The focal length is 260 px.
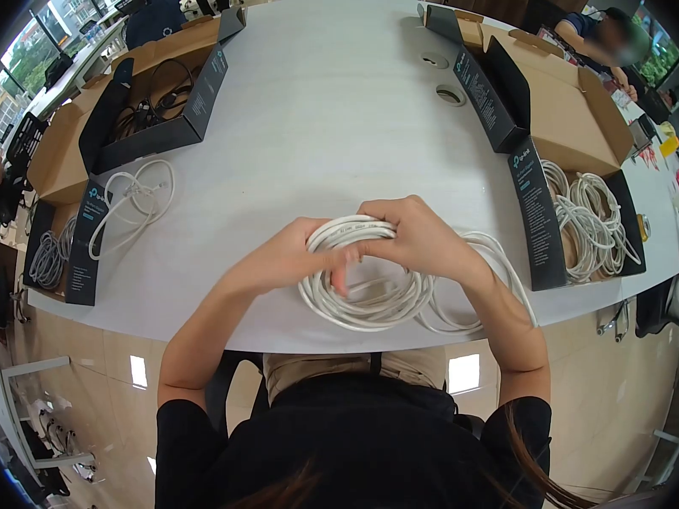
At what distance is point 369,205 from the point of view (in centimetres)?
24.4

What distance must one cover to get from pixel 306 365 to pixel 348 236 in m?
0.33

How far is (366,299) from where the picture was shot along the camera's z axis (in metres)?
0.32

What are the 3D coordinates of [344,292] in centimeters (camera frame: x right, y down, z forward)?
(0.4, 3.7, 25.5)

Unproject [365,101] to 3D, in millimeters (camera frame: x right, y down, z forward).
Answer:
(44, -265, 393)

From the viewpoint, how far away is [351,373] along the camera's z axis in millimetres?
437

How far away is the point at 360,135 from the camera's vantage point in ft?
1.24

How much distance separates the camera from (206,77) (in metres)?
0.35

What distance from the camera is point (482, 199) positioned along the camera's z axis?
1.168ft

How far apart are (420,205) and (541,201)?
0.753 feet

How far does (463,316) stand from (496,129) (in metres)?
0.31

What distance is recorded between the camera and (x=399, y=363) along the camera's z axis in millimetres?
479

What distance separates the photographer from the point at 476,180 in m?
0.36

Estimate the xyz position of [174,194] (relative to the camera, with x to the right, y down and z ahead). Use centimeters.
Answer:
(-26.6, -9.6, 35.2)

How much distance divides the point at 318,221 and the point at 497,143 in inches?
13.48

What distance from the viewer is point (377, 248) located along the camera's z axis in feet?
0.77
